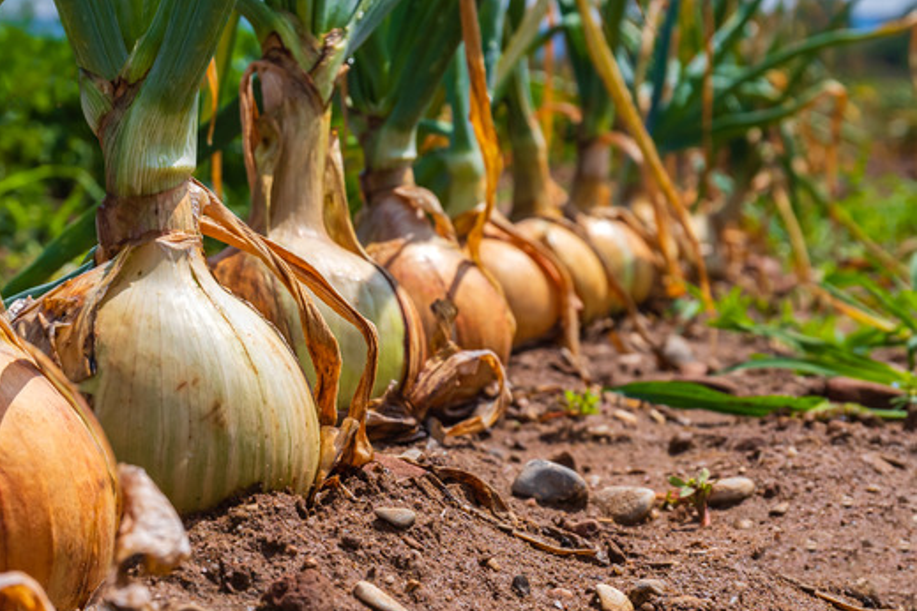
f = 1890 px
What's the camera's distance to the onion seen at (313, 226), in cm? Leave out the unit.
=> 69.8
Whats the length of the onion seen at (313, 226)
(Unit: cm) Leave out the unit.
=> 13.6
